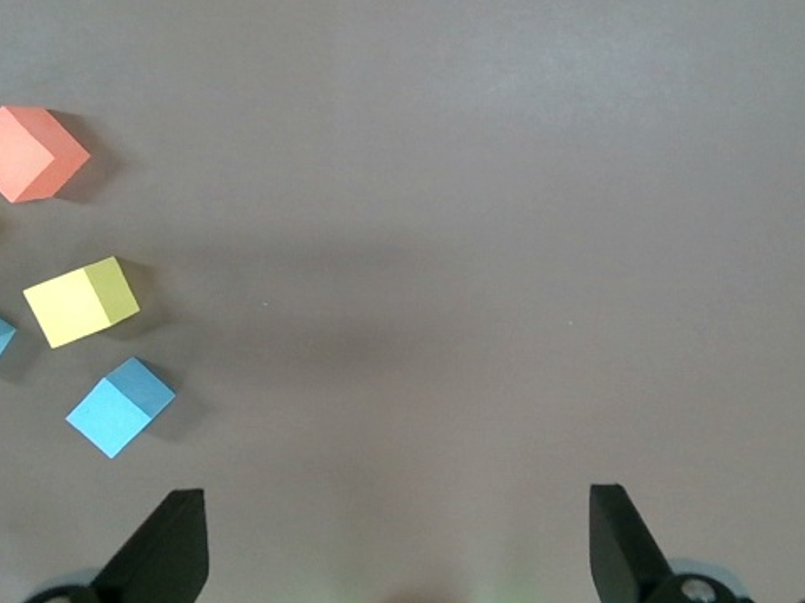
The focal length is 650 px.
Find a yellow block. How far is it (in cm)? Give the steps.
Location: (85, 300)
Opposite edges: (71, 273), (94, 333)
Size in pixels = √((94 - 71)² + (333 - 273)²) = 64 px
True size ≈ 5.8 cm
Depth = focal length · true size / size in pixels = 650 · 5.8 / 64 = 58.9 cm
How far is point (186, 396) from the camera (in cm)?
67.7
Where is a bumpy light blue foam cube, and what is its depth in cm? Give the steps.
Location: (128, 396)
Opposite edges: (97, 384), (142, 429)
Size in pixels = √((142 - 97)² + (429 - 384)²) = 64 px
True size ≈ 6.0 cm
Depth = focal length · true size / size in pixels = 650 · 6.0 / 64 = 60.9 cm
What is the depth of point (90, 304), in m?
0.588
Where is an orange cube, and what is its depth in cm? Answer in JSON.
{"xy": [24, 152], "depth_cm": 57.1}
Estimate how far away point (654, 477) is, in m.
0.684
